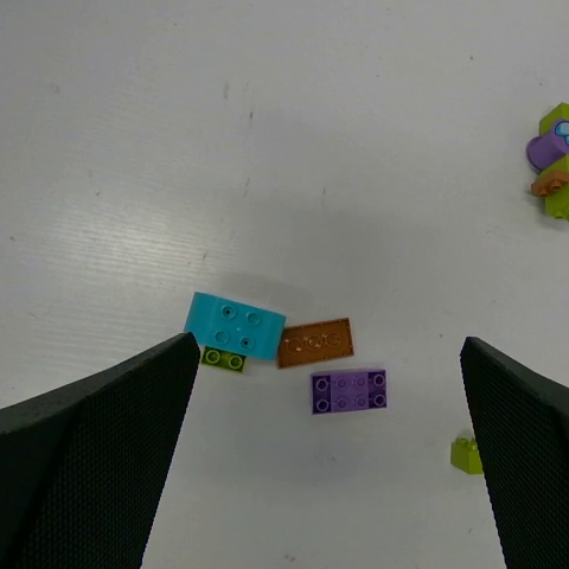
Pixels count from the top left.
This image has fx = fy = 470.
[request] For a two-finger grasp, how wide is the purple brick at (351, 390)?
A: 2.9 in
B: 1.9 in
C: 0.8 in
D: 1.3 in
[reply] D
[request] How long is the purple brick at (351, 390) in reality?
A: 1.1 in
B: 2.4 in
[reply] B
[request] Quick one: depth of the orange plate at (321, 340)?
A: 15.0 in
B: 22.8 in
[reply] A
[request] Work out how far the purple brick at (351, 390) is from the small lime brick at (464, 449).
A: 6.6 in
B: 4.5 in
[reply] B
